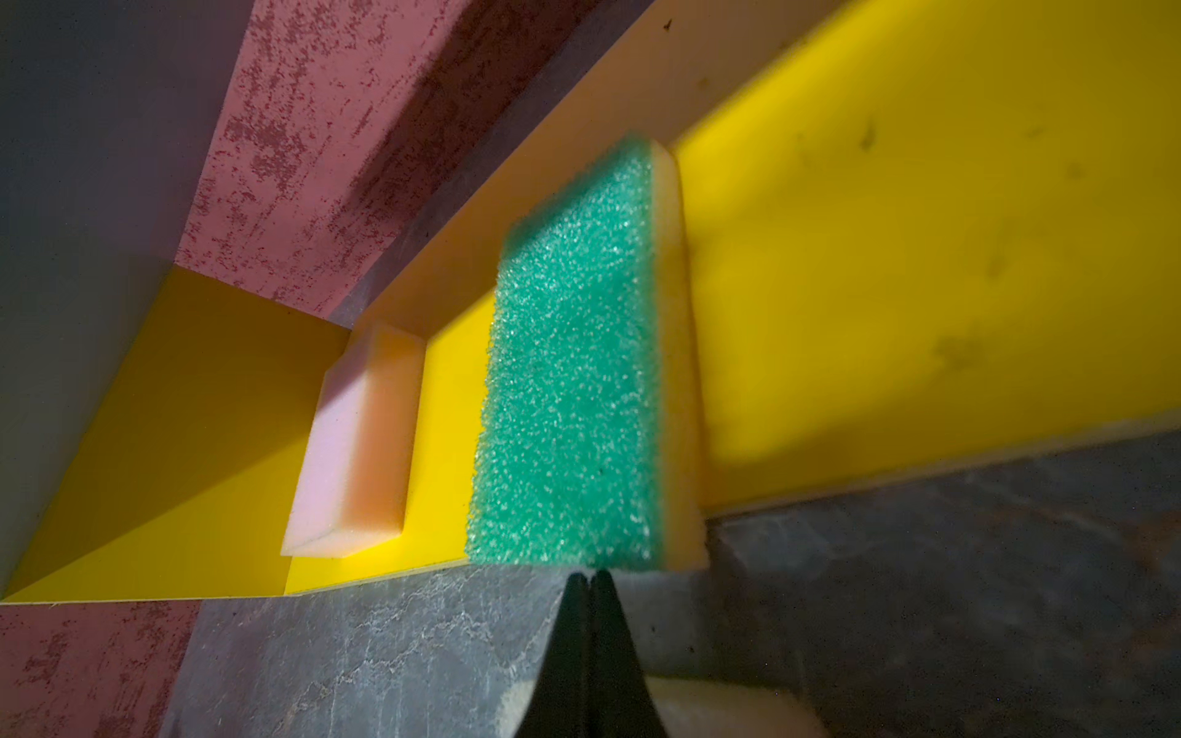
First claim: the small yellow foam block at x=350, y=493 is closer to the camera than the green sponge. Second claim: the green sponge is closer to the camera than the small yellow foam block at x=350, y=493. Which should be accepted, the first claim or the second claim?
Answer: The second claim
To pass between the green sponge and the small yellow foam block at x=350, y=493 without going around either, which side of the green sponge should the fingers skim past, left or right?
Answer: Left
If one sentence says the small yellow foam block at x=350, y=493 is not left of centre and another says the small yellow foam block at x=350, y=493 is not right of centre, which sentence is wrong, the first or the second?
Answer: The first
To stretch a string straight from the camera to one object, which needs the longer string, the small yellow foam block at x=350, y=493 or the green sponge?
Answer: The small yellow foam block
